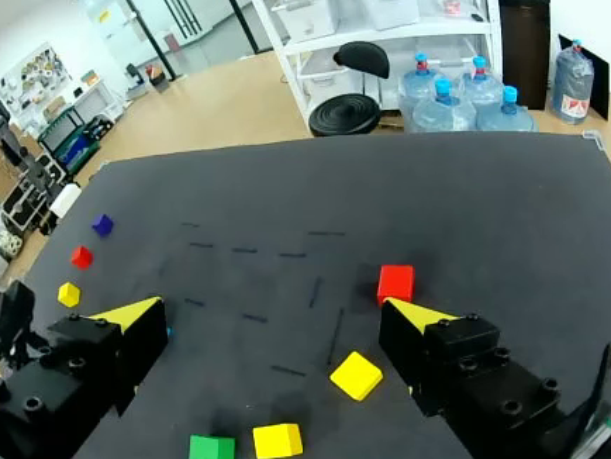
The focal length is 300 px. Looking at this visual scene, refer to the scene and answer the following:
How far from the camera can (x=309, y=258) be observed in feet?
1.100

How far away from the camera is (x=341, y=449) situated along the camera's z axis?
0.201 metres

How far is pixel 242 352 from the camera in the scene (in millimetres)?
287

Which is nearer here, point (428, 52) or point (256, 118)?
point (428, 52)

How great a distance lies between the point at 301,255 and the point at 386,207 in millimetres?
113

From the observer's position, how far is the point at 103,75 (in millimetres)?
3405

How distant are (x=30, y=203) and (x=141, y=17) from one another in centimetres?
282.5

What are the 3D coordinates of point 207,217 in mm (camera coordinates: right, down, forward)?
(-148, -17, 434)

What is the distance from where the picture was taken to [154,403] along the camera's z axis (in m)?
0.270

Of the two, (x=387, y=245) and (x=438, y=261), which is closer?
(x=438, y=261)

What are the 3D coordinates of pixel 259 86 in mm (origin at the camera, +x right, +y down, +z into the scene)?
(-407, -1300, 2473)

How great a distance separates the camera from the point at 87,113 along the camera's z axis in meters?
3.365

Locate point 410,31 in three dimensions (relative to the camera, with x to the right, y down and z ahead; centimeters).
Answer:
(48.7, -85.7, 104.7)

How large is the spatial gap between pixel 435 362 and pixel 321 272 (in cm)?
24.8

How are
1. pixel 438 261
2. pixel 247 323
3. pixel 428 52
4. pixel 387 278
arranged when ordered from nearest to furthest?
pixel 387 278 < pixel 438 261 < pixel 247 323 < pixel 428 52

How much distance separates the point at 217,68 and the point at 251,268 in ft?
12.404

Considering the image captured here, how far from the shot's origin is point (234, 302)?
330mm

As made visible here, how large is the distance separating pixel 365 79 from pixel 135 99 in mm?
4261

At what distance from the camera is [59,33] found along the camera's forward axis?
245.3 cm

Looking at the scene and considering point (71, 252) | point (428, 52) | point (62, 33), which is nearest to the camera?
point (71, 252)

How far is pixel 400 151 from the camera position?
15.21 inches

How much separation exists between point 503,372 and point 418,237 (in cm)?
25.5

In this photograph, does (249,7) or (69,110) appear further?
(69,110)
